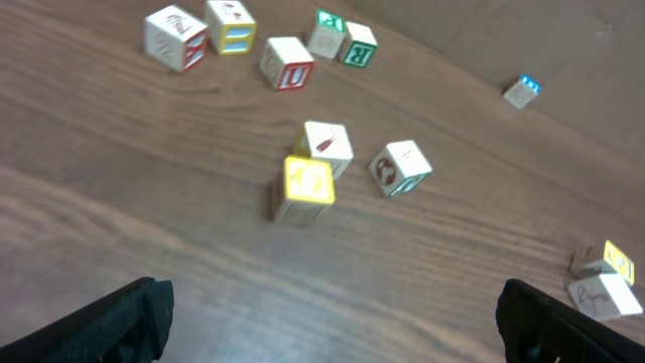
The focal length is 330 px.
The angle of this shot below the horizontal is 48°.
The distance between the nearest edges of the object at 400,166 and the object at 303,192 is 58 millimeters.
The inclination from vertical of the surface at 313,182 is 89°.
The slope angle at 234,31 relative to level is 88°.
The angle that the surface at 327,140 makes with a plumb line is 90°.
